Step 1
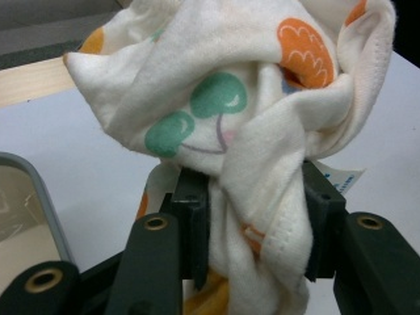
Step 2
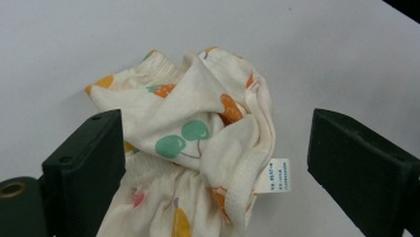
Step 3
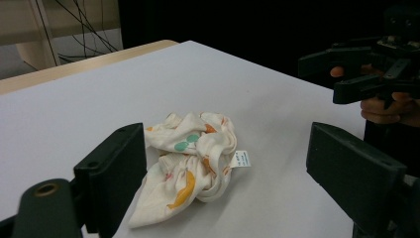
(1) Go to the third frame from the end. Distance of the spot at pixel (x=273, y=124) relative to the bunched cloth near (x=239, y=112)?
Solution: ~0.5 inches
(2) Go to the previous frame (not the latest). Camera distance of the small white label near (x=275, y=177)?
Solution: ~7.0 inches
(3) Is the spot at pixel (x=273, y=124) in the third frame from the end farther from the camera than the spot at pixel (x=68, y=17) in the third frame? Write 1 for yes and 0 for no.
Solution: 0
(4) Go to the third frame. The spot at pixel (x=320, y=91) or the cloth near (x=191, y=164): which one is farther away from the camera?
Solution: the spot at pixel (x=320, y=91)
